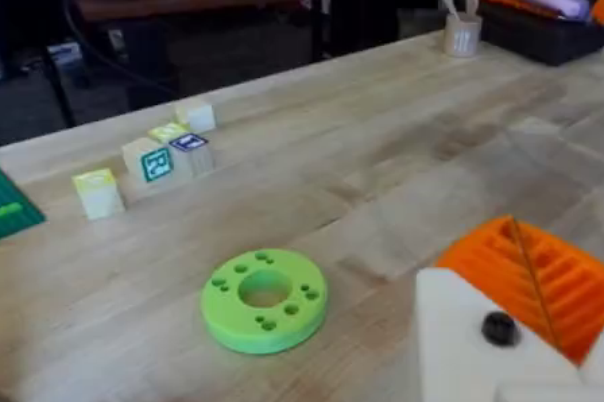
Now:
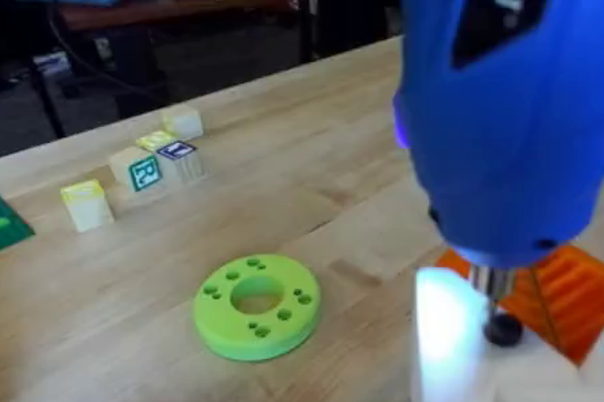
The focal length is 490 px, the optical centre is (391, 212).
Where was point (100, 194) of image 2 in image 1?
[112, 184]
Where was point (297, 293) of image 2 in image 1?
[304, 288]
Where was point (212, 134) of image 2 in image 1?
[223, 128]
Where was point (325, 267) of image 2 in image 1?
[333, 264]
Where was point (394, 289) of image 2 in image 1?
[400, 288]
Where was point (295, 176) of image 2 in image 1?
[305, 172]
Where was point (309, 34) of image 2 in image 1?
[320, 33]
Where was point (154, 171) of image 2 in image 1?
[165, 163]
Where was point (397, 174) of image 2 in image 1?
[405, 175]
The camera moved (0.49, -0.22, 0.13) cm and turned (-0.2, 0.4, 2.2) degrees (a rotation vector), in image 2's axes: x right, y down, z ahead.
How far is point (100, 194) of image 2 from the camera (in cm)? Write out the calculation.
In image 1: (112, 184)
Lens distortion: small
Without the rotation = (112, 184) rotated by (0.2, -0.4, -2.2) degrees = (106, 193)
Shift in x = 106 - 100 = 6 px, too small to triangulate
Depth by eye ≈ 43.2 cm
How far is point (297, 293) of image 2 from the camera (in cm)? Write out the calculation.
In image 1: (304, 288)
Lens distortion: small
Without the rotation = (304, 288) rotated by (0.2, -0.4, -2.2) degrees = (303, 290)
Shift in x = 303 - 297 = 6 px, too small to triangulate
Depth by eye ≈ 37.1 cm
